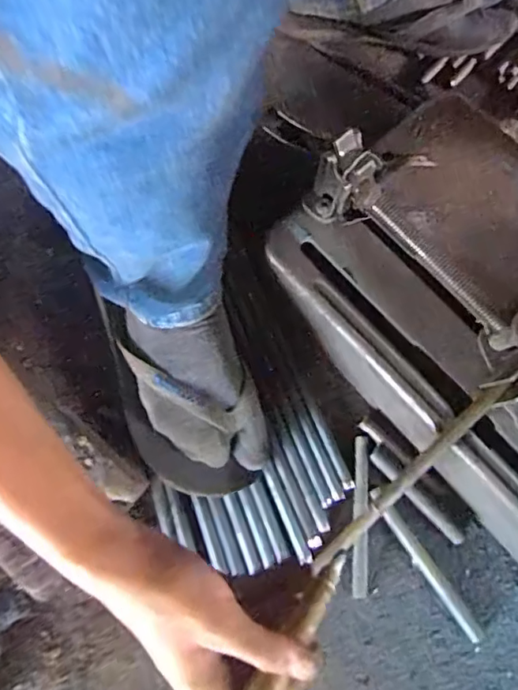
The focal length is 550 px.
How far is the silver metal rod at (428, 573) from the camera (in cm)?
48.7
